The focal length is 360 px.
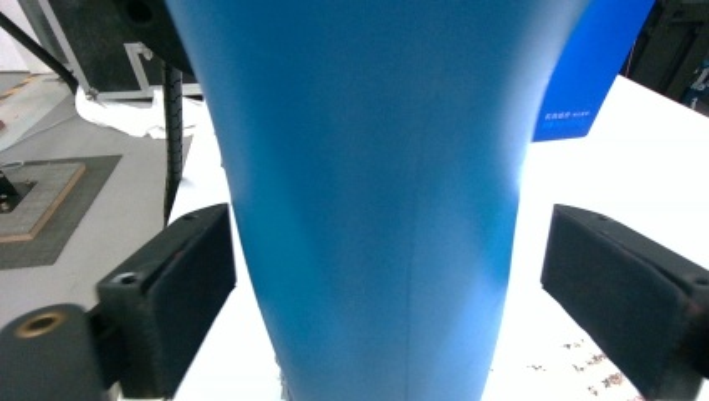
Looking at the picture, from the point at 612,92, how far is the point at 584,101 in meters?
0.16

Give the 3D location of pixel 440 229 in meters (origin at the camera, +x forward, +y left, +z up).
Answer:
(0.069, -0.017, -0.006)

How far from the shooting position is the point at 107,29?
1725mm

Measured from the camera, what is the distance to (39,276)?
1.10 meters

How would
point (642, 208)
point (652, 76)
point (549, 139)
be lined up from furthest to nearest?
point (652, 76) > point (549, 139) > point (642, 208)

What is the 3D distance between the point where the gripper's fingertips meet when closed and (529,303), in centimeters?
14.8

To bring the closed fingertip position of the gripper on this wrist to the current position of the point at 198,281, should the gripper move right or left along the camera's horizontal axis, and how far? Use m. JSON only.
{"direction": "left", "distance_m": 0.040}

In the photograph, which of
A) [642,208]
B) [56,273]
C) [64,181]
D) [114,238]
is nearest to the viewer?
[642,208]

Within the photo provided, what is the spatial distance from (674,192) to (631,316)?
0.30 metres

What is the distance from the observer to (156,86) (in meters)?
1.93

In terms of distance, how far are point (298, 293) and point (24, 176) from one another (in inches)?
75.16

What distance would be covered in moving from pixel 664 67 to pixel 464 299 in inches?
78.97

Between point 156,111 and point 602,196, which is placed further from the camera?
point 156,111

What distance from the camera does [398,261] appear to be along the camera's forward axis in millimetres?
70

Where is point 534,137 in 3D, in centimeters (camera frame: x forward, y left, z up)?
(34.8, -17.3, 6.0)

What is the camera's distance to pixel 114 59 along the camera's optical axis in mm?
1810

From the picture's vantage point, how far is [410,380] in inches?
3.53

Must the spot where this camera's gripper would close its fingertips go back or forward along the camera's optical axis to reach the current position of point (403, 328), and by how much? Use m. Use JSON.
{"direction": "back", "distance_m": 0.033}

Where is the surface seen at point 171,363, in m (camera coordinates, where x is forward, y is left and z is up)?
(0.063, 0.032, -0.029)

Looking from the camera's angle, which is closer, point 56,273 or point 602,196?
point 602,196

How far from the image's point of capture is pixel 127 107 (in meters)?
1.84

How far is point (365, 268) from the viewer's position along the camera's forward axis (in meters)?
0.07

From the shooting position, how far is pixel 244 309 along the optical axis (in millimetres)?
210

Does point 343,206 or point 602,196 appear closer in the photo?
point 343,206

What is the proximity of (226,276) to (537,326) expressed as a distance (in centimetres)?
18.2

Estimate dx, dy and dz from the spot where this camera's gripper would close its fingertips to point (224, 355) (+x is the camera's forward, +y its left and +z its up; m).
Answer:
(0.077, 0.076, -0.075)
